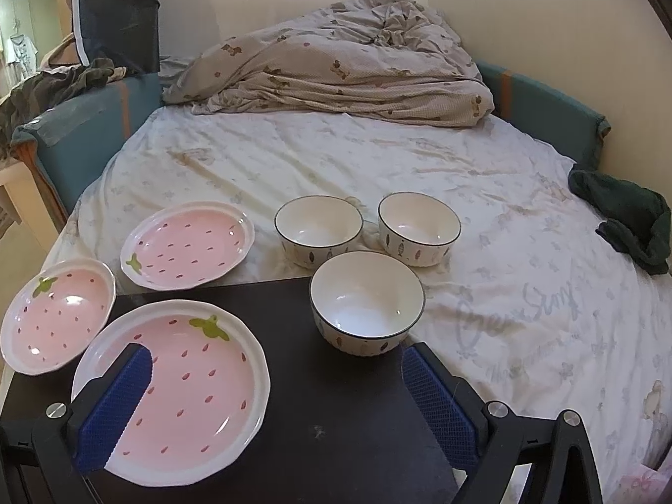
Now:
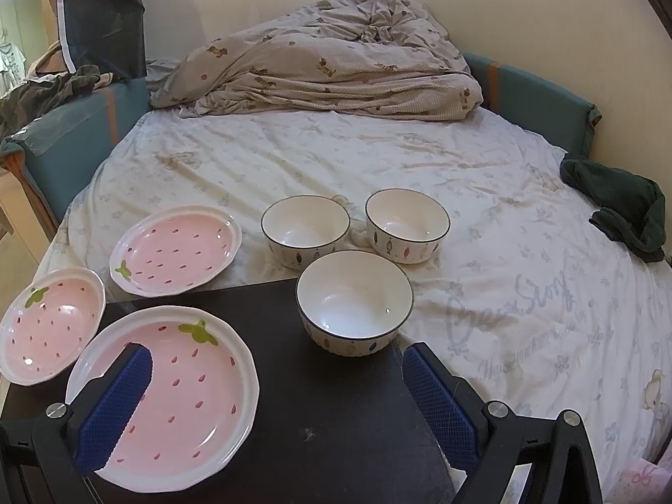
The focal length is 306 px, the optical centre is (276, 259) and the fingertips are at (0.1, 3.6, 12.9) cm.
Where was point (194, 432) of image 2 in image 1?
[203, 426]
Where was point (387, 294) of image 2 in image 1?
[398, 296]
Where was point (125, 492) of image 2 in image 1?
[131, 486]
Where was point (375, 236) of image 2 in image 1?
[387, 238]
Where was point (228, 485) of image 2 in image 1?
[237, 480]
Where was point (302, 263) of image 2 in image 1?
[314, 262]
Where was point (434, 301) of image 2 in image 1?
[444, 304]
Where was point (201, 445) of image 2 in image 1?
[210, 440]
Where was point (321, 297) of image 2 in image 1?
[333, 296]
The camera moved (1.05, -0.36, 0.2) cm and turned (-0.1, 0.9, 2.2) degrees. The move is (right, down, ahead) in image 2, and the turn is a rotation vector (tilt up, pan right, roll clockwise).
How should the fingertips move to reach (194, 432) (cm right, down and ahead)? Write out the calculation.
In image 1: (203, 426)
Lens distortion: too large to triangulate
Estimated depth ~ 23.2 cm
Right of the camera ~ -7.3 cm
Down from the camera ~ 15.3 cm
From the fingertips = (right, down, depth) - fingertips = (-7.3, 15.3, 23.2) - (0.1, 3.6, 12.9) = (-7.4, 11.7, 10.3) cm
Is that point where the fingertips would close? no
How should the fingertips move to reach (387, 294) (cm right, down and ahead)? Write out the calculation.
In image 1: (398, 296)
Lens distortion: small
With the camera's turn undone = (398, 296) rotated by (0.1, -0.9, -2.2) degrees = (394, 291)
Shift in x = 394 - 387 = 7 px, too small to triangulate
Estimated depth ~ 30.7 cm
Right of the camera ~ 11.7 cm
Down from the camera ~ 3.7 cm
From the fingertips = (right, down, depth) - fingertips = (11.7, 3.7, 30.7) - (0.1, 3.6, 12.9) = (11.6, 0.1, 17.8) cm
Is that point where the fingertips would close? no
